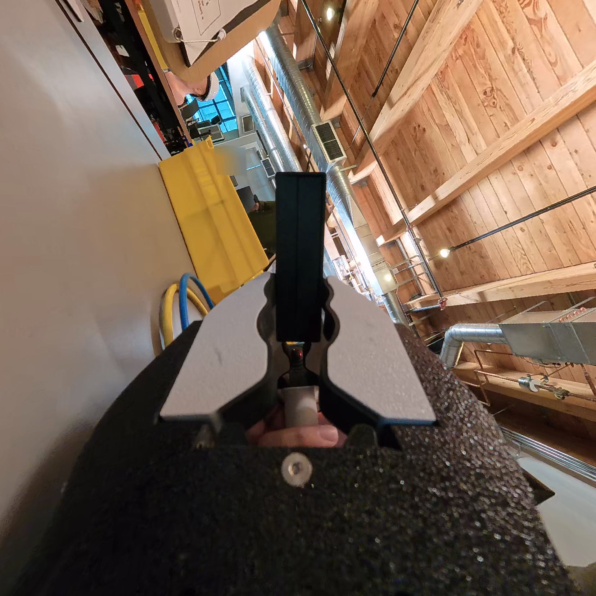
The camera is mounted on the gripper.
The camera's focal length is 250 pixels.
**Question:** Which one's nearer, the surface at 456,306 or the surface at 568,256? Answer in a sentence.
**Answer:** The nearer to the camera, of the surface at 456,306 and the surface at 568,256, is the surface at 568,256.

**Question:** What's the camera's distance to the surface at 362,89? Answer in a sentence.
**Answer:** The surface at 362,89 is at a depth of 3.84 m.

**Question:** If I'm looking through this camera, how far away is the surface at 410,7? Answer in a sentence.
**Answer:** Looking through the camera, the surface at 410,7 is about 2.68 m away.

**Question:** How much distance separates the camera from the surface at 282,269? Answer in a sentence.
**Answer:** In this image, the depth of the surface at 282,269 is roughly 0.12 m.

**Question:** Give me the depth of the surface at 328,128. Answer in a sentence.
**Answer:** Seen from the camera, the surface at 328,128 lies at a depth of 3.97 m.

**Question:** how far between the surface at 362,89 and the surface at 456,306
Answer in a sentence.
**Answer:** Measured in 3D, the distance from the surface at 362,89 to the surface at 456,306 is 3.63 m.

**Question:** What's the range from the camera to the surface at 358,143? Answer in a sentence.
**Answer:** The photo places the surface at 358,143 at a depth of 4.36 m.

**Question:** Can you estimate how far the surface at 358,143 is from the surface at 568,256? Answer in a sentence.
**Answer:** The surface at 358,143 lies at a distance from the surface at 568,256 of about 3.43 m.

